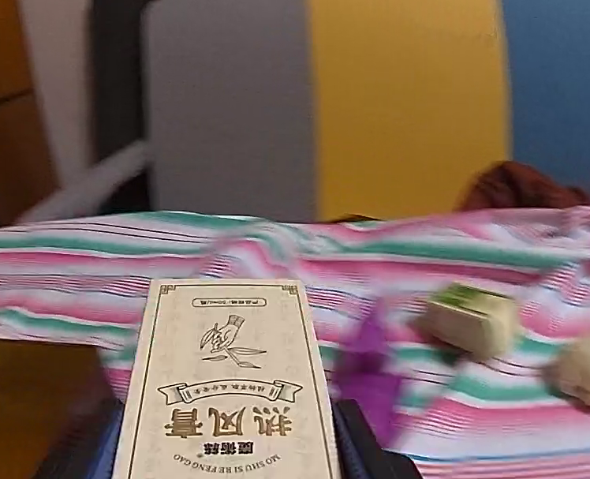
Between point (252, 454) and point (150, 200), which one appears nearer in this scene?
point (252, 454)

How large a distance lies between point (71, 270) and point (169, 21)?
711 millimetres

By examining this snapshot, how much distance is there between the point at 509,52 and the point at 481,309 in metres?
0.736

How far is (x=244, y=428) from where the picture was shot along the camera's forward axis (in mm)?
106

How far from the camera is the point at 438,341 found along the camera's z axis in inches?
13.06

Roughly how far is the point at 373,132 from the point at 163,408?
86.0cm

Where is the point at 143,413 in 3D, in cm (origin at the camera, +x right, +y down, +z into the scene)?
(-3.6, 4.1, 10.6)

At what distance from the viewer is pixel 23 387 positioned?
298mm

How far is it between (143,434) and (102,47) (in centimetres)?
118.1

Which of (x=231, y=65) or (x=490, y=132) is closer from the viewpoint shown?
(x=490, y=132)

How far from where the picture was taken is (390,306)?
0.383 m

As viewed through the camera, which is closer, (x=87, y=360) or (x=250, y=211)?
(x=87, y=360)

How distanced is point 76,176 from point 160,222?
1.077 meters

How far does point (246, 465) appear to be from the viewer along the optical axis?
0.316 ft

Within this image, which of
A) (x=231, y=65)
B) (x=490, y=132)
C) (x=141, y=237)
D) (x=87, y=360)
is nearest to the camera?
(x=87, y=360)

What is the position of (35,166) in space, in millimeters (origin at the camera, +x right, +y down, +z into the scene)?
(-771, -235, 1296)

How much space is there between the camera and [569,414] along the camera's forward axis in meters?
0.259

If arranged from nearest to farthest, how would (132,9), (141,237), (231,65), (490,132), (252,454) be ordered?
(252,454), (141,237), (490,132), (231,65), (132,9)

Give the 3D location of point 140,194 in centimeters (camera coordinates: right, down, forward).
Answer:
(-34.9, -10.5, 105.7)

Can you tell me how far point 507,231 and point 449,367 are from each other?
0.605 ft

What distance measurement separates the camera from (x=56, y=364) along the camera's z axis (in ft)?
0.930

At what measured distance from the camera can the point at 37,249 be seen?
51.3cm

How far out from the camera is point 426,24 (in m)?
0.847
